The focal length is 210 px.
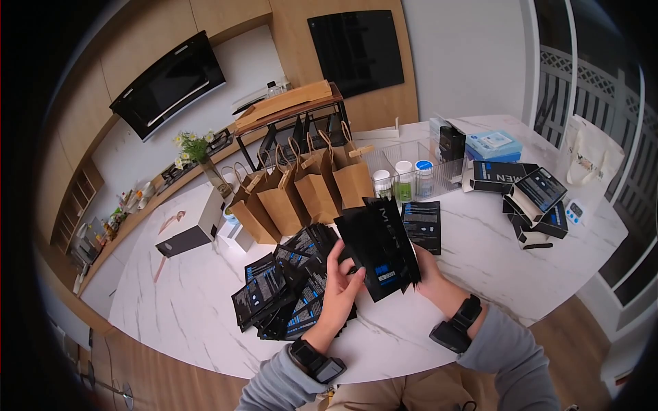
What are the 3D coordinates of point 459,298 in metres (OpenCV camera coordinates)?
(0.179, 0.144, 0.300)

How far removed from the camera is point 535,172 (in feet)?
1.278

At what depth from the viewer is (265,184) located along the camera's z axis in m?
0.464

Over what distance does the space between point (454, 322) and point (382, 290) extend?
13.5 centimetres

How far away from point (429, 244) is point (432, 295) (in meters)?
0.149

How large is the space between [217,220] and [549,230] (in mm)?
1014

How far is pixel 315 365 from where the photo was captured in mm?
273

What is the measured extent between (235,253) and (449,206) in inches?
23.83

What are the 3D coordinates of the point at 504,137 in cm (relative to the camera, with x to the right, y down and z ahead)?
(52.5, -26.2, 55.2)

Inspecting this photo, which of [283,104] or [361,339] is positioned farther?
[283,104]

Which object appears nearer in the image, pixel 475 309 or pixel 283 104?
pixel 475 309

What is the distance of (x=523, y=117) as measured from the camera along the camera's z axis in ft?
2.869

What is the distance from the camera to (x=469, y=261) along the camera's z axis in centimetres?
38.7

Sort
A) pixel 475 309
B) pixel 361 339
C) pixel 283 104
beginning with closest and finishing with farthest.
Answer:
pixel 475 309, pixel 361 339, pixel 283 104

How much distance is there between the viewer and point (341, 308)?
0.306 m

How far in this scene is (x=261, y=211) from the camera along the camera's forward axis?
47.2cm

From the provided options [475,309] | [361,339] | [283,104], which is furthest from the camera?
[283,104]

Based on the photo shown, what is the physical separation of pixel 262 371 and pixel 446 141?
62.4 centimetres

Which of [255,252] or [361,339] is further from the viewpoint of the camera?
[255,252]

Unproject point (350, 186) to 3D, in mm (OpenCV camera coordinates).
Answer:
(-5, -60, 470)

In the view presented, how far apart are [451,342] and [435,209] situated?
32.9 centimetres

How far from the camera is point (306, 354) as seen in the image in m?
0.273

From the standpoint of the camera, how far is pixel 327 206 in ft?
1.699
